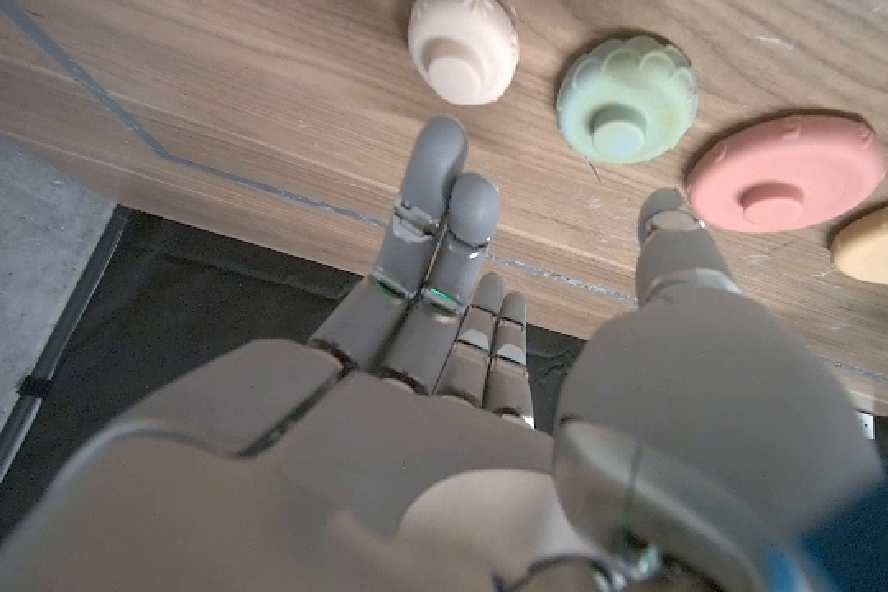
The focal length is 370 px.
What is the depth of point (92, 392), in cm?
53.7
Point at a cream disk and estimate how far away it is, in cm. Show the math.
Pixel: (464, 48)
Opposite edges: (410, 53), (518, 53)
Size in the image = 518 - 410 = 108 px
Physical size: about 4.9 cm
Distance = focal length * physical size / size in the image = 370 * 4.9 / 108 = 16.8 cm
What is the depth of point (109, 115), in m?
0.317
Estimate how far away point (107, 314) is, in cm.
55.9
